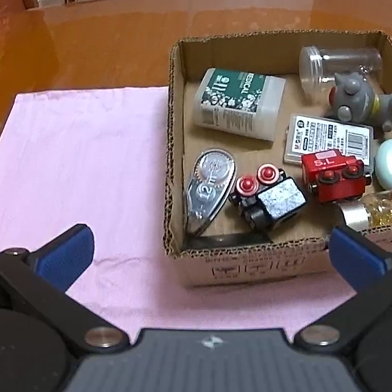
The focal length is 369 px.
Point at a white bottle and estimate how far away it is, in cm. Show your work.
Position in the image: (241, 104)
Opposite edges: (195, 95), (279, 110)
Size in the image = sqrt((279 - 195)^2 + (110 - 95)^2) = 85 px
Real size ≈ 8.1 cm
Depth = focal length * real size / size in the image = 369 * 8.1 / 85 = 35.2 cm
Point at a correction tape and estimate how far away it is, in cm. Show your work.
Position in the image: (208, 192)
Opposite edges: (189, 234), (223, 150)
Size in the image = sqrt((223 - 189)^2 + (234 - 150)^2) = 91 px
Real size ≈ 8.2 cm
Depth = focal length * real size / size in the image = 369 * 8.2 / 91 = 33.3 cm
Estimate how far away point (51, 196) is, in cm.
35.1
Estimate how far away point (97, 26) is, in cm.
55.0
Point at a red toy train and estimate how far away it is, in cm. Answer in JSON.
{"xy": [334, 177], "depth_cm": 28.7}
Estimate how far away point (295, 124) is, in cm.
35.4
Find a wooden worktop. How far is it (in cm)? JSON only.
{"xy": [117, 41], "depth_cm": 51.7}
